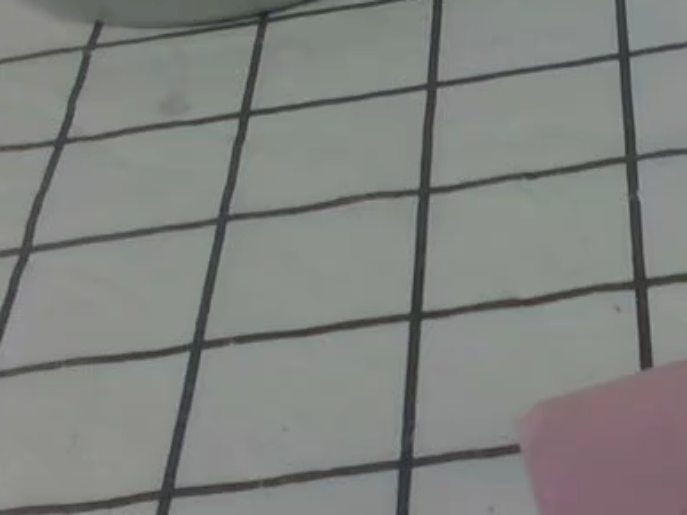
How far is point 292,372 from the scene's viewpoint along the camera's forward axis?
13.36 inches

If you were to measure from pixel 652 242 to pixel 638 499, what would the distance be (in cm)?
10.2

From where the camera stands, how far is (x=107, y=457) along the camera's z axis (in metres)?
0.34

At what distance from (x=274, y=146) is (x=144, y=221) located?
3.6 cm

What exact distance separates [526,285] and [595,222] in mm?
22

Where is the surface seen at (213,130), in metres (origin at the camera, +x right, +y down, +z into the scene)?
(-0.032, -0.032, 0.409)

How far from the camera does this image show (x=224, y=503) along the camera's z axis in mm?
318

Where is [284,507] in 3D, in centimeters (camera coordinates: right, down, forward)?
(-1.1, 4.8, 31.3)

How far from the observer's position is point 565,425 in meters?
0.26

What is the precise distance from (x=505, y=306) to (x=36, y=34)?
0.19m

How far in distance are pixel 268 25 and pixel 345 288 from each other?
0.361 ft

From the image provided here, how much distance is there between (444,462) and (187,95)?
0.15m

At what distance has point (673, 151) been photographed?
0.36 meters

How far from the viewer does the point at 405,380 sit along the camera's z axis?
32.7cm

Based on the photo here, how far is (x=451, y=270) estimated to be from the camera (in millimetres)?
348

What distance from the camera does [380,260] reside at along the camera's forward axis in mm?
356

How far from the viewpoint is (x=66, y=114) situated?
1.411 ft

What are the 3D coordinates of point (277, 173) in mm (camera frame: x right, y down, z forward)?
(-15, -20, 388)
